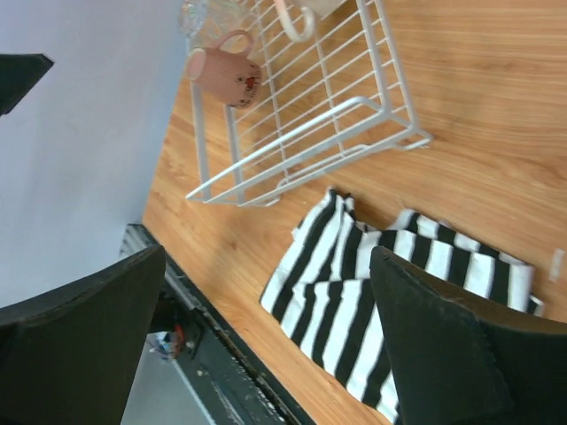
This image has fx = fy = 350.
Find which of the dusty-pink mug and the black-and-white striped cloth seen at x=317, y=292 is closer to the robot's fingertips.

black-and-white striped cloth

